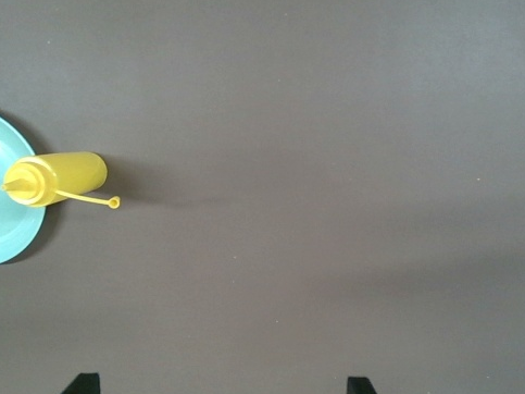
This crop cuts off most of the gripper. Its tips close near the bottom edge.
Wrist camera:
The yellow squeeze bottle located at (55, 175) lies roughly 31 centimeters from the fingertips.
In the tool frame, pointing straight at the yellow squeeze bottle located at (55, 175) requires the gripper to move up.
